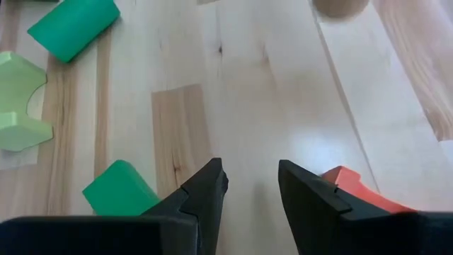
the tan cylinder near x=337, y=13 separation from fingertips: 14.3 cm
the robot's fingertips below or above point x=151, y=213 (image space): above
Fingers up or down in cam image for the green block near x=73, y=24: up
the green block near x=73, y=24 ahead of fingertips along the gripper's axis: 8.9 cm
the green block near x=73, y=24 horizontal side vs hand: left
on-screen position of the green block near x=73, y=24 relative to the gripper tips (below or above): above
